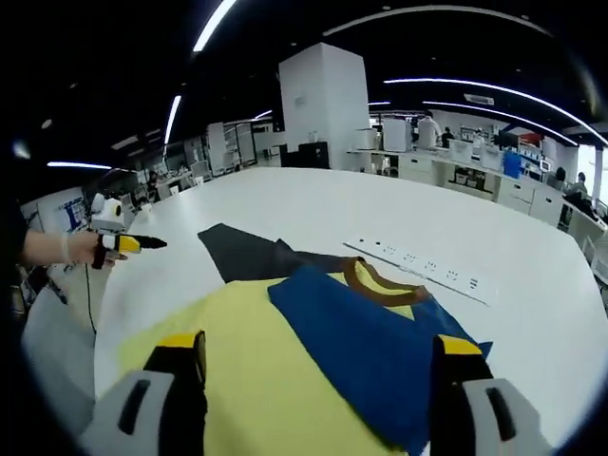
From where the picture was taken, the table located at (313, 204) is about 61.6 cm away.
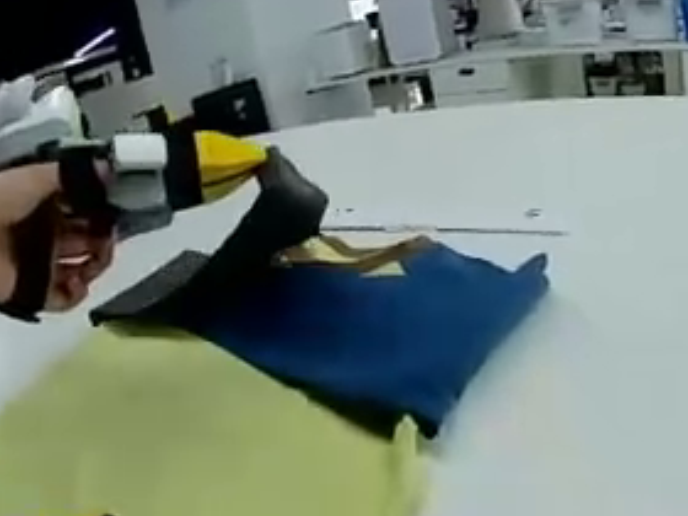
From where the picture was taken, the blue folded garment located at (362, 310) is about 33.0 cm away.
